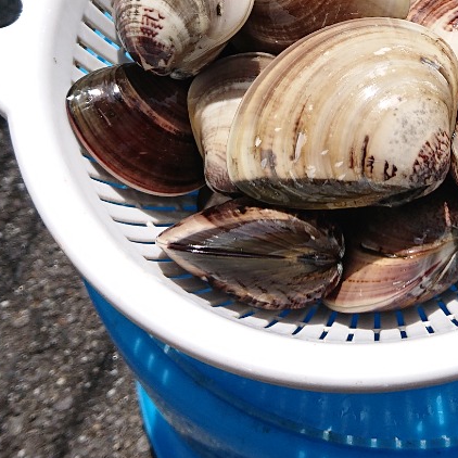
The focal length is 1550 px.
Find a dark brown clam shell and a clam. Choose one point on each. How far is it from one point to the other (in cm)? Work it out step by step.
Dark brown clam shell: at (258, 254), depth ≈ 58.9 cm
Clam: at (348, 119), depth ≈ 58.9 cm
Gap in the image plane ≈ 6.1 cm
Depth gap = 58.9 - 58.9 = 0.0 cm
Straight-line distance = sqrt(gap in the image plane^2 + depth gap^2) = sqrt(6.1^2 + 0.0^2) = 6.1 cm
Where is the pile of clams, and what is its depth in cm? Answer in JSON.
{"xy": [358, 75], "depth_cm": 59.9}
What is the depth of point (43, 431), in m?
0.826
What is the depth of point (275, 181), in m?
0.587
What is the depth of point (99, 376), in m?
0.839
